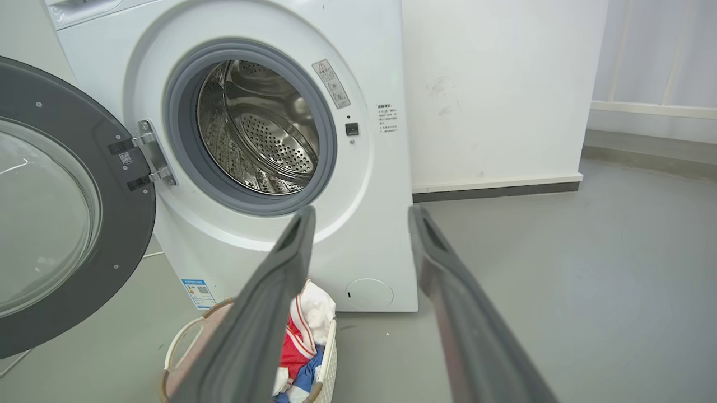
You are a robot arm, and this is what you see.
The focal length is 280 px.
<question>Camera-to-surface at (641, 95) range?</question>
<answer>Roughly 117.1cm</answer>
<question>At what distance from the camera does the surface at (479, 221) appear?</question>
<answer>Roughly 101.4cm</answer>
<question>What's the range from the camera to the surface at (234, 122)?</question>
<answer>Roughly 91.5cm</answer>
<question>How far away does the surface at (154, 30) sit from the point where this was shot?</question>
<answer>Roughly 45.0cm</answer>
